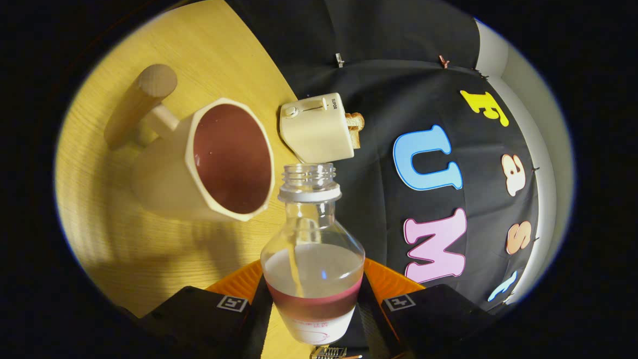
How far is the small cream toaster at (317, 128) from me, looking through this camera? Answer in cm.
about 38.0 centimeters
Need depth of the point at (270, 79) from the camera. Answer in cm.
about 43.4 centimeters
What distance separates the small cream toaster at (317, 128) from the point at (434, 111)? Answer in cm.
about 72.1 centimeters
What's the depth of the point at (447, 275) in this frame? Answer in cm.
about 49.1 centimeters
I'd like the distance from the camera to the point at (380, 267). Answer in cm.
about 10.9 centimeters
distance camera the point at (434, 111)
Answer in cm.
about 70.3 centimeters
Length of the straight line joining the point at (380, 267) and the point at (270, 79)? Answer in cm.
about 55.4 centimeters
